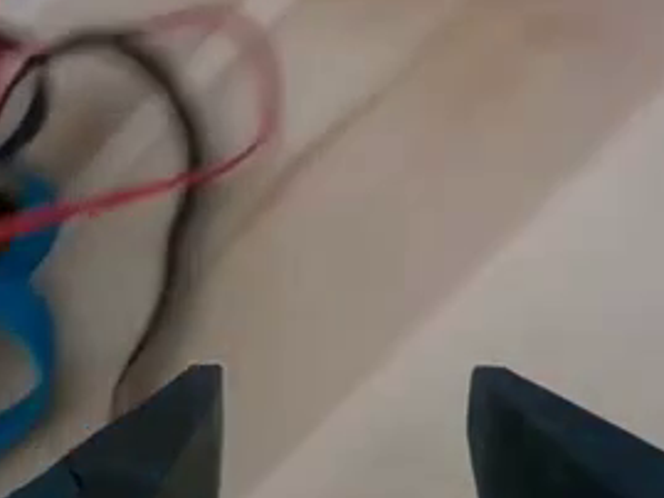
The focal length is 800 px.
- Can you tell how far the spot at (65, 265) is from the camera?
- 19.9 cm
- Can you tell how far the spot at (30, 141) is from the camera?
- 20.8 cm
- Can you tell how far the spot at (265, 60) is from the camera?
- 20.4 cm
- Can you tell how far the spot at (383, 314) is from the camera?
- 18.4 cm
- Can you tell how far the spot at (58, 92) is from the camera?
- 21.1 cm
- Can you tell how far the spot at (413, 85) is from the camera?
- 19.6 cm
